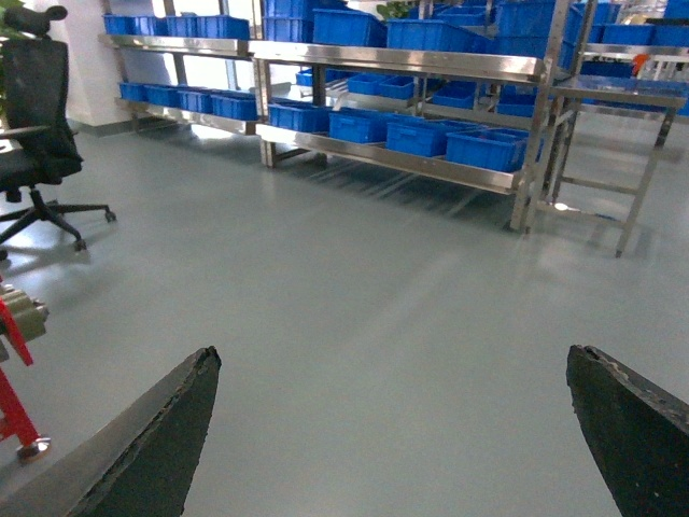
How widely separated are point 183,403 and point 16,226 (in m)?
2.741

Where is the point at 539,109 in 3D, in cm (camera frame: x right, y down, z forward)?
(91.3, -77.1, 208.5)

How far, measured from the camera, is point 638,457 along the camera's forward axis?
0.260ft

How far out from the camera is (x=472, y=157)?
90.39 inches

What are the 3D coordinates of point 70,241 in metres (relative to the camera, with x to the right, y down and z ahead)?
(-1.487, -0.140, 2.281)

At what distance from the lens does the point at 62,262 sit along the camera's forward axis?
6.892 ft

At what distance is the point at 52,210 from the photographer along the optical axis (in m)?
2.318

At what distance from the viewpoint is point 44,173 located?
206.1 cm

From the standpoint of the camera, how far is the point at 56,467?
0.064 meters

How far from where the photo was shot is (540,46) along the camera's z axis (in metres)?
2.294

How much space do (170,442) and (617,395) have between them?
0.085m

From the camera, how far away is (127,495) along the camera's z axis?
2.64 inches

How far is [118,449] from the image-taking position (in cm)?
6.8

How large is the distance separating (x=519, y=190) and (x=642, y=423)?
2441 millimetres

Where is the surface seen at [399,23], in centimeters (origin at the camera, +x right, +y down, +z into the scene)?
(25.9, -131.0, 229.7)
